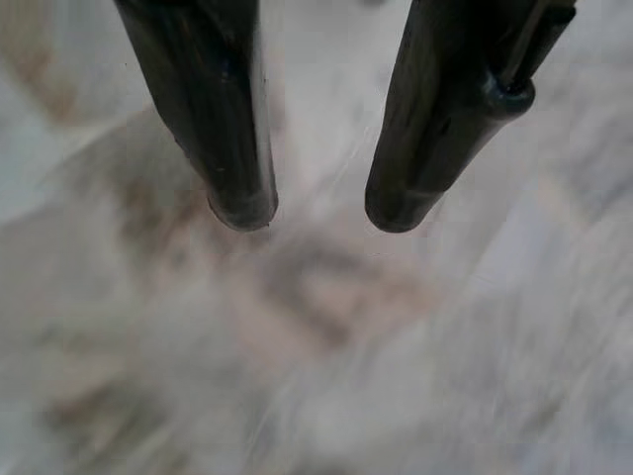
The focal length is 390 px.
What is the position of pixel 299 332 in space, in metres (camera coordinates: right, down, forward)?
(-0.043, 0.210, 0.848)

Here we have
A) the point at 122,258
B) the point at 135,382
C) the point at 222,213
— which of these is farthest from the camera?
the point at 135,382

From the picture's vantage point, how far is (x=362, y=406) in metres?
0.948

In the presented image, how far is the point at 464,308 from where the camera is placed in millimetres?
847

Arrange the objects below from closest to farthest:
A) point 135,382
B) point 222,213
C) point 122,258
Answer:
point 222,213
point 122,258
point 135,382

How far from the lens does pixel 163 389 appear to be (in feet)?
2.929

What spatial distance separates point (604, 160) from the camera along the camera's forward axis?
2.548 feet

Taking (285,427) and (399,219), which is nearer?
(399,219)

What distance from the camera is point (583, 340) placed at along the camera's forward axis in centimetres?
89.7

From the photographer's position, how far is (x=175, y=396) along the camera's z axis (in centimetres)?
90.3

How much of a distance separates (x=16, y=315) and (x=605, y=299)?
126.6 centimetres

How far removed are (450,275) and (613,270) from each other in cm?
35.8

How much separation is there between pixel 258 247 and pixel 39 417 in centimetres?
68.3

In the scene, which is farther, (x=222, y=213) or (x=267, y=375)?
(x=267, y=375)

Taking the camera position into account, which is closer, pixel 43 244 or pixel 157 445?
pixel 43 244

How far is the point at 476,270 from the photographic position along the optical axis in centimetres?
81.5

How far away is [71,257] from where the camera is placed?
31.01 inches

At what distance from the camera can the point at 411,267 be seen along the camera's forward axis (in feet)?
2.635

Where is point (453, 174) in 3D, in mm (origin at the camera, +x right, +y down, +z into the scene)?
(24, -11, 70)

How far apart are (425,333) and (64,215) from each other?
2.579 ft

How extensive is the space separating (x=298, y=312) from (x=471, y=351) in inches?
16.16

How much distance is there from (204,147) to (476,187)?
0.772m

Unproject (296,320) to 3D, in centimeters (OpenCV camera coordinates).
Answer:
(-4.8, 18.0, 83.6)
